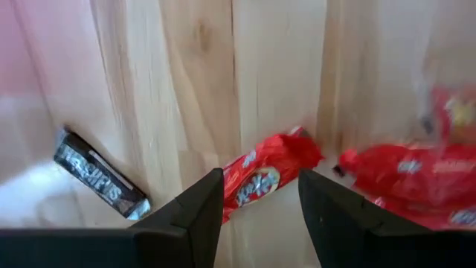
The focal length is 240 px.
1. If the image were mirrored left-to-right, which side would the dark candy located at <100, 175> be on relative to the red candy located at <268, 175>, right or left?
Right.
2. To avoid crossing, the arm entering from the image's right edge should take which object, the dark candy located at <100, 175> or the red candy located at <268, 175>?
The red candy.
